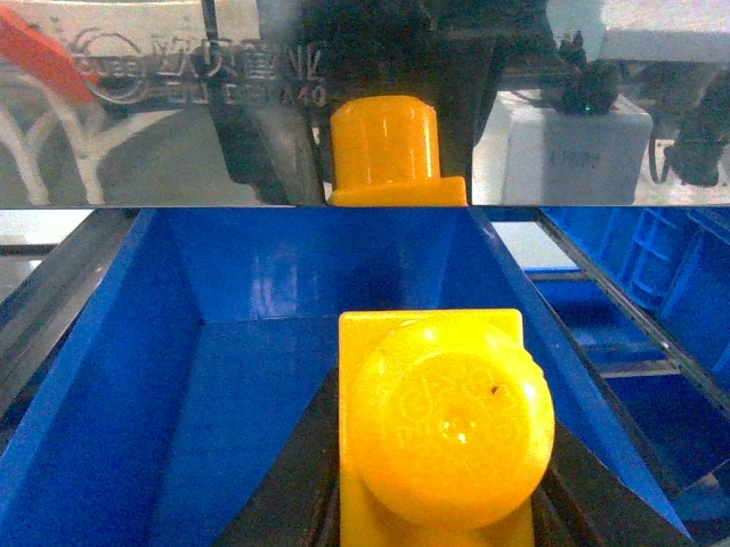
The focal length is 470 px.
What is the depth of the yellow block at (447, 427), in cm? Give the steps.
Actual span: about 3.1 cm
Edges: (339, 427), (554, 427)
Span in pixels = 554 - 339 = 215 px
Distance = focal length * actual span / span in pixels = 470 * 3.1 / 215 = 6.8 cm
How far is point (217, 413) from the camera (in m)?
0.487
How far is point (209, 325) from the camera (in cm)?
58.5
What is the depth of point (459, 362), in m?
0.065
